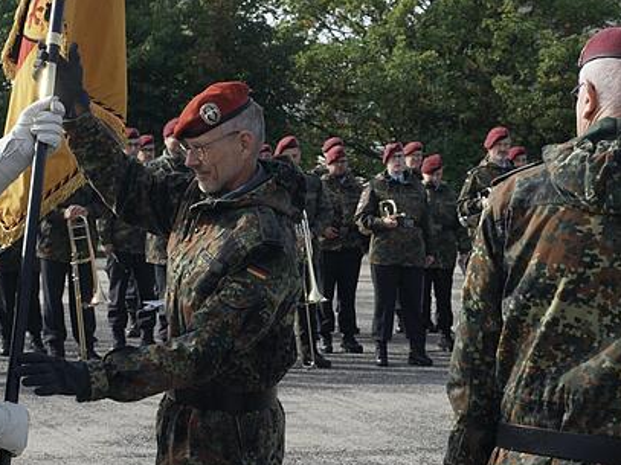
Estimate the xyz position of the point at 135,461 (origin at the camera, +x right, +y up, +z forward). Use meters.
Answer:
(-1.05, -1.37, 9.49)

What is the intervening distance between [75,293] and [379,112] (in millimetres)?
35014

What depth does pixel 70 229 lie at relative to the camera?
1469cm

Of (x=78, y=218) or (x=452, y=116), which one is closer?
(x=78, y=218)

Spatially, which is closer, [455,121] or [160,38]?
[160,38]

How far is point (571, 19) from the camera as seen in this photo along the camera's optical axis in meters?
52.3

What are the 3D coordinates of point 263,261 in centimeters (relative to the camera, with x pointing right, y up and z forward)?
(-14, -9, 485)

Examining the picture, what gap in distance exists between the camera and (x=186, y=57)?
39620 mm

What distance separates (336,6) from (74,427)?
43.6m

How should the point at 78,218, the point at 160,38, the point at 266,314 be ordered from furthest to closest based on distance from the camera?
the point at 160,38 > the point at 78,218 > the point at 266,314

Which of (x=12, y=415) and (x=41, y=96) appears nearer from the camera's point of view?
(x=12, y=415)

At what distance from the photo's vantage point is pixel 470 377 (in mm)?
4090

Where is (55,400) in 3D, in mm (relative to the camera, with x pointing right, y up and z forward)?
(-1941, -1279, 12051)

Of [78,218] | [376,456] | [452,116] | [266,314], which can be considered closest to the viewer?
[266,314]

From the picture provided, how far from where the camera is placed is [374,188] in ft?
51.9

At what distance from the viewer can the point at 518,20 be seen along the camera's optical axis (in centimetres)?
5045

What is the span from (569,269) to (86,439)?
22.3 ft

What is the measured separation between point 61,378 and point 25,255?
54cm

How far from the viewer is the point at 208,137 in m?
5.03

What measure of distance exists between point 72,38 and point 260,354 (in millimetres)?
1606

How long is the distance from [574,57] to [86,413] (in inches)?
1596

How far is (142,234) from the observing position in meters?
16.1

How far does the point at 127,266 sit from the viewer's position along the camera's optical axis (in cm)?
1625
